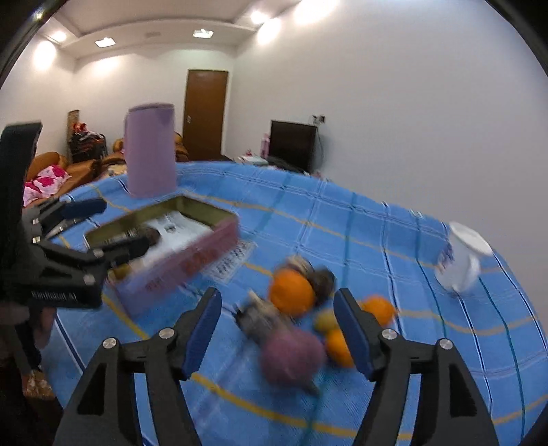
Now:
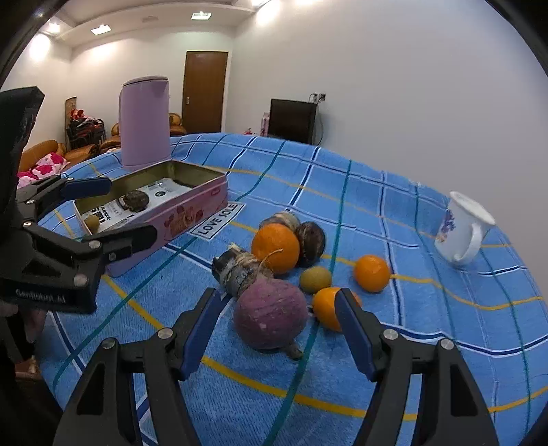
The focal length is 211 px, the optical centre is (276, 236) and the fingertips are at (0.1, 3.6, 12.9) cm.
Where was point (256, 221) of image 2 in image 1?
[268, 262]
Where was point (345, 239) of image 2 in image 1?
[352, 279]
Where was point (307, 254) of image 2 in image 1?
[319, 298]
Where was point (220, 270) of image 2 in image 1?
[242, 318]
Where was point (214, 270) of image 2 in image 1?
[238, 319]
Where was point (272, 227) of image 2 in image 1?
[288, 275]
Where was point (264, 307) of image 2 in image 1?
[284, 350]
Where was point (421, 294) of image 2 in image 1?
[422, 328]
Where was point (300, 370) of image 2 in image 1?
[319, 403]
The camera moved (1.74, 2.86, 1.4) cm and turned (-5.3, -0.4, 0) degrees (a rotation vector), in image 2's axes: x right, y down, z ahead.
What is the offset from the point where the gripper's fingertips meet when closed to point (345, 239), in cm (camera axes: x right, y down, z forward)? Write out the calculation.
Match in image 1: (352, 279)
Lens distortion: too large to triangulate
Estimated depth ≈ 26.2 cm
Right of the camera ≈ 8.9 cm
Down from the camera ≈ 0.5 cm
From the fingertips = (right, down, depth) - fingertips = (8.9, 0.5, 26.2) - (0.1, 3.6, 12.9) = (8.8, -3.1, 13.3) cm
Would closing now pinch that exact spot? no
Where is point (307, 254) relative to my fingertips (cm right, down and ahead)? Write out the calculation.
Match in image 1: (319, 298)
Lens distortion: too large to triangulate
Estimated depth ≈ 20.4 cm
Right of the camera = (x - centre x) * depth / focal length = (307 - 276) * 20.4 / 211 = 3.0 cm
Down from the camera = (y - centre y) * depth / focal length = (254 - 236) * 20.4 / 211 = 1.7 cm
From the fingertips = (right, down, depth) - fingertips = (3.0, 1.7, 20.4) - (0.1, 3.6, 12.9) = (2.9, -1.9, 7.5) cm
Would closing now pinch that exact spot? no
